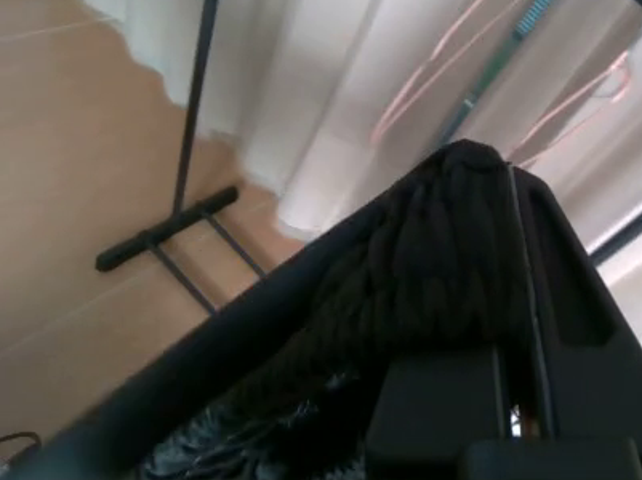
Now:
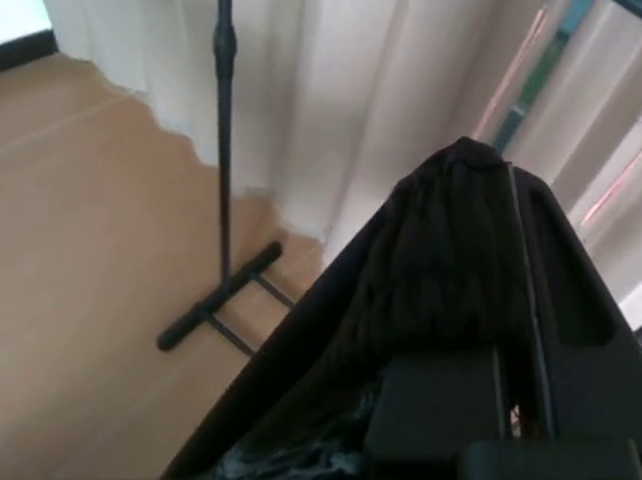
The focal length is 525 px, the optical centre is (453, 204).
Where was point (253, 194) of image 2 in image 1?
[218, 138]
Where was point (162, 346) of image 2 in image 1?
[100, 267]
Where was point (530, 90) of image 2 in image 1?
[501, 57]
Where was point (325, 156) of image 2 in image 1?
[296, 106]
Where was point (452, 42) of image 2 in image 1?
[435, 5]
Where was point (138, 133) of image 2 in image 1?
[108, 60]
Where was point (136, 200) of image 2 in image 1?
[96, 124]
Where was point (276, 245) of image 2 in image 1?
[233, 190]
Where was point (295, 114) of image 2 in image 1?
[273, 59]
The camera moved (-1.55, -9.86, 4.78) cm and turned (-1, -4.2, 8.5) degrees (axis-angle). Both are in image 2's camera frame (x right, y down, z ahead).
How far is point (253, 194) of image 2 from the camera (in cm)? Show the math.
In image 1: (218, 138)
Lens distortion: small
With the camera's turn undone = (218, 138) rotated by (1, 4.2, -8.5) degrees = (255, 163)
Disparity in y = 163 - 194 = -31 px
Pixels from centre = 163 - 204 = -41 px
Depth = (focal length * move down - pixels from centre * move ahead) / disparity = (525 * (-9.86) - (-41) * 4.78) / (-31) = (-5176.5 - (-195.98)) / (-31) = -4980.52 / (-31) = 160.7 cm
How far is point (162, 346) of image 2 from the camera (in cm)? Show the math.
In image 1: (100, 267)
Lens distortion: small
With the camera's turn undone = (100, 267) rotated by (1, 4.2, -8.5) degrees = (166, 302)
Disparity in y = 302 - 346 = -44 px
Pixels from centre = 302 - 204 = 98 px
Depth = (focal length * move down - pixels from centre * move ahead) / disparity = (525 * (-9.86) - 98 * 4.78) / (-44) = (-5176.5 - 468.44) / (-44) = -5644.94 / (-44) = 128.3 cm
